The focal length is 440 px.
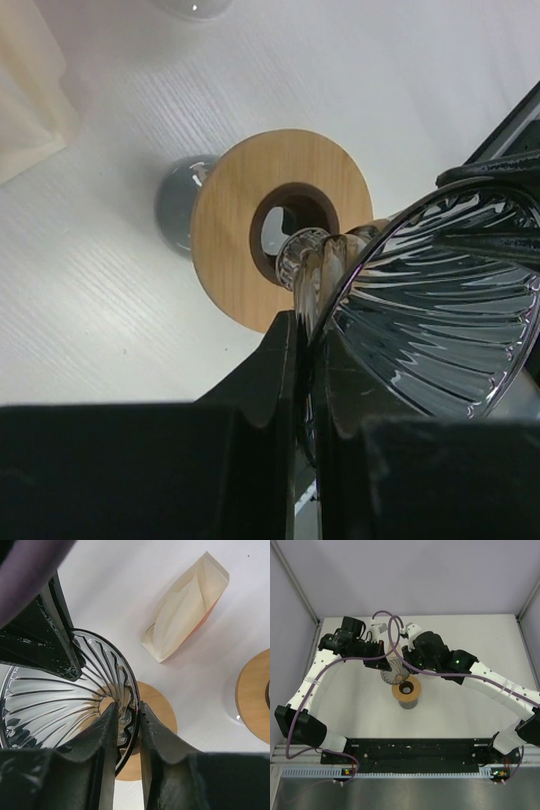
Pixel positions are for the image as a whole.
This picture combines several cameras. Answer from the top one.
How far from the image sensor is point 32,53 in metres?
0.295

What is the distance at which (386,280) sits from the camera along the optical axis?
15.9 cm

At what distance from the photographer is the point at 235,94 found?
0.368 metres

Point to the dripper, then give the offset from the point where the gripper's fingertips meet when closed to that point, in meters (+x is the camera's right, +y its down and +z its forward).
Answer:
(443,304), offset (0.054, -0.006, 0.015)

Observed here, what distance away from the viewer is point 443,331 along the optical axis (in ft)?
0.543

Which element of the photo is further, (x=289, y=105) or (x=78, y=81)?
(x=289, y=105)

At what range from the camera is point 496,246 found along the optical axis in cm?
12.9

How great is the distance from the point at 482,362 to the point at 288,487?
13.4 cm

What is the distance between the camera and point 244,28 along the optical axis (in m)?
0.361

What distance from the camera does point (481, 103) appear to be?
52.2 centimetres

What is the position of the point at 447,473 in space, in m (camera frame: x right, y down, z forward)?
(0.013, 0.014, 0.030)

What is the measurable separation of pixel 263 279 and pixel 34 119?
19.1 centimetres

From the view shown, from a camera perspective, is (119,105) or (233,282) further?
(119,105)

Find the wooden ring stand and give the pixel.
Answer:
(230, 226)

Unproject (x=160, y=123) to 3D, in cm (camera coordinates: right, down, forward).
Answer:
(-8.4, -11.2, 34.3)

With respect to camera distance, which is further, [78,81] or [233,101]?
[233,101]

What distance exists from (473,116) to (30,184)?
0.480 meters

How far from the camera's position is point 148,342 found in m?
0.372

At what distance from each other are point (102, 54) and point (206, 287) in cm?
19.8
